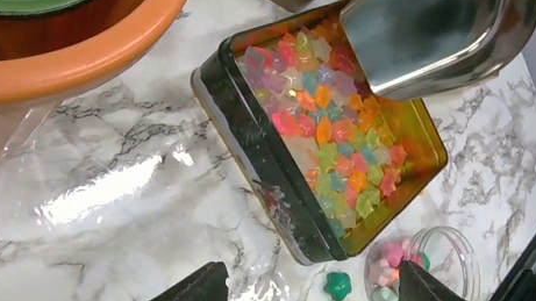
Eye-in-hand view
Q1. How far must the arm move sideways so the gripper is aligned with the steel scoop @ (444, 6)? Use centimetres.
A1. Taken left-right from the claw, the steel scoop @ (444, 6) is located 9.8cm right.

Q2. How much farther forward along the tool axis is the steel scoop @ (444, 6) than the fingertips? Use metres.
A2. Along the gripper's pointing direction, the steel scoop @ (444, 6) lies ahead of the fingertips by 0.281m.

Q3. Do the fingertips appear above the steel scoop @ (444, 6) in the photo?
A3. No.

